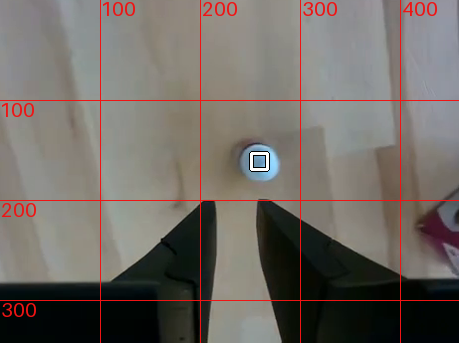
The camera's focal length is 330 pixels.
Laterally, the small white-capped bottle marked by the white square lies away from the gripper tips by 13 millimetres to the right.
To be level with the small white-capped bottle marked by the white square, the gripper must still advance 53 millimetres.
